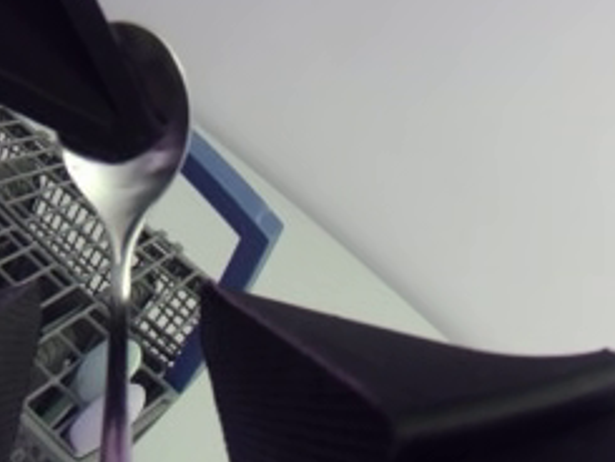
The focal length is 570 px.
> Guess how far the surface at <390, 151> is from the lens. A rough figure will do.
67 cm.
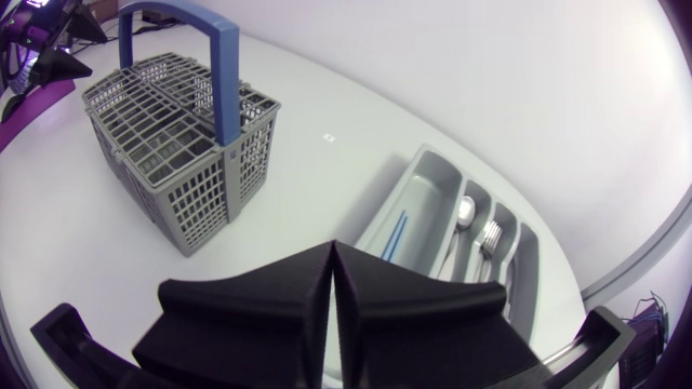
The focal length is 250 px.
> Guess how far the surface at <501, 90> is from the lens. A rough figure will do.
44 cm.
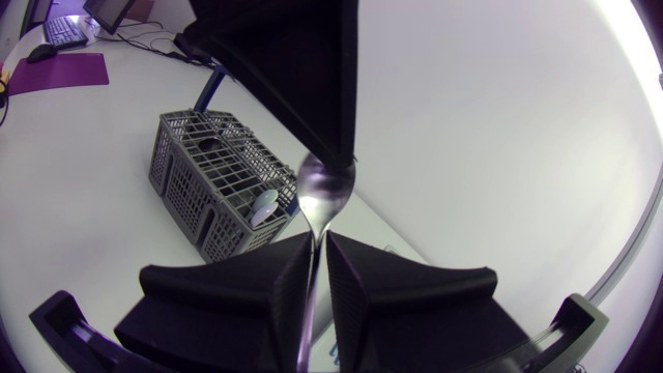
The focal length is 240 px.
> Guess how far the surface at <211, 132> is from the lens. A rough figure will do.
31 cm.
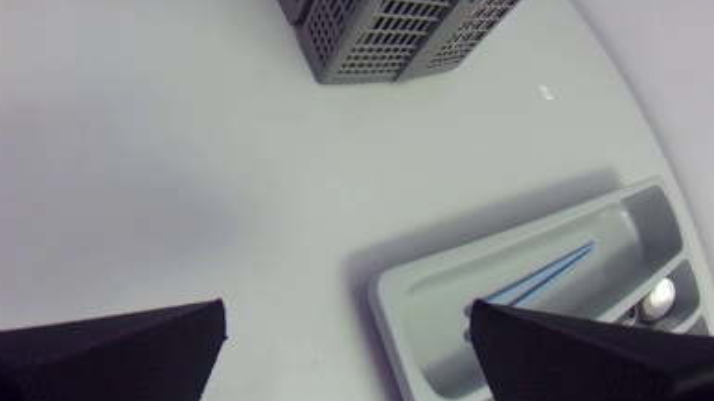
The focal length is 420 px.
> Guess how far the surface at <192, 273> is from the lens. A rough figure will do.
21 cm.
